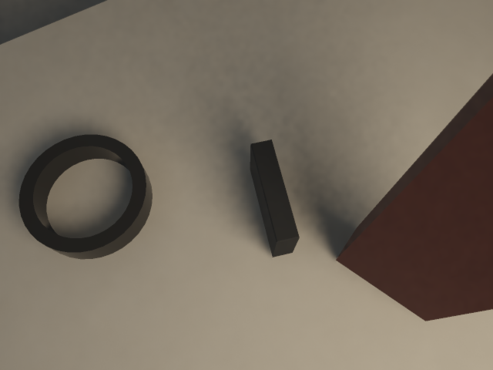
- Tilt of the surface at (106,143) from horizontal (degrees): 1
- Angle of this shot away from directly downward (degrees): 21
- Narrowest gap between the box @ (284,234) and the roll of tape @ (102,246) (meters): 0.08
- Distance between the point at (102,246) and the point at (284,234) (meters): 0.13
